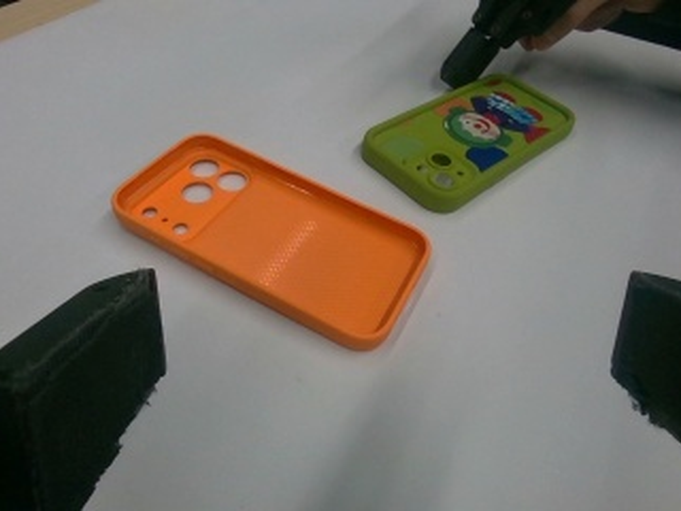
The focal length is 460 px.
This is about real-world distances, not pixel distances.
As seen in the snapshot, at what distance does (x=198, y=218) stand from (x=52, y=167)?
0.098 meters

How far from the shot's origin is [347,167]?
0.285m

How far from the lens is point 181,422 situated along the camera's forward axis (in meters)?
0.179

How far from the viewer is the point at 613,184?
0.980 ft

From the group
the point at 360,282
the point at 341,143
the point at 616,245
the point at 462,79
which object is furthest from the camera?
the point at 462,79

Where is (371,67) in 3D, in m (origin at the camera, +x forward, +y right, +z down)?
(0.364, 0.024, -0.149)

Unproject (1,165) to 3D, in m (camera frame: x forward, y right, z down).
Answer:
(0.263, -0.193, -0.051)

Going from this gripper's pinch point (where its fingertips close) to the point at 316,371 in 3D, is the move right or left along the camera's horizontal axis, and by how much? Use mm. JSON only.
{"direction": "left", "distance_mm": 22}

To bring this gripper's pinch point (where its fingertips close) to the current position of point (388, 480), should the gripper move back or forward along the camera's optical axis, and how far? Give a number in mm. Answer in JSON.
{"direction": "forward", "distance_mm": 59}

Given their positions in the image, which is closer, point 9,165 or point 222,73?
point 9,165

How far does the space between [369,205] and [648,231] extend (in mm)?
169

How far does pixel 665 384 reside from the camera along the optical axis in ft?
0.250

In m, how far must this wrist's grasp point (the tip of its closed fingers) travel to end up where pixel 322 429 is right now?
0.094

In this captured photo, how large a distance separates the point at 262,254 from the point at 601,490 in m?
0.177

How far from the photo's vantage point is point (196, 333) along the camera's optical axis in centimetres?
20.4

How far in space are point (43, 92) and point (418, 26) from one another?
0.307m

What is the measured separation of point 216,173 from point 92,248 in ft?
0.252

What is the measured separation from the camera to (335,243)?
0.242 meters

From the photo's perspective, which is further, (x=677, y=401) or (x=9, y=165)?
(x=9, y=165)

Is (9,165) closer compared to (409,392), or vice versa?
(409,392)

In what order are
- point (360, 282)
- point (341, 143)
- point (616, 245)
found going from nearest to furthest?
point (360, 282), point (616, 245), point (341, 143)

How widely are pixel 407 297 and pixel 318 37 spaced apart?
27.1 centimetres

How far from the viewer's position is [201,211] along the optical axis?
24.7 centimetres

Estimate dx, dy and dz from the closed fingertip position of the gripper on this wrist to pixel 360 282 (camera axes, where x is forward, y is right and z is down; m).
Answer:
(0.114, -0.001, 0.005)

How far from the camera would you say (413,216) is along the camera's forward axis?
0.863 ft

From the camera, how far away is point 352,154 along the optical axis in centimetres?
29.4

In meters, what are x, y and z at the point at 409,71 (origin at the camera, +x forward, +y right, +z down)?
(0.366, 0.055, -0.147)
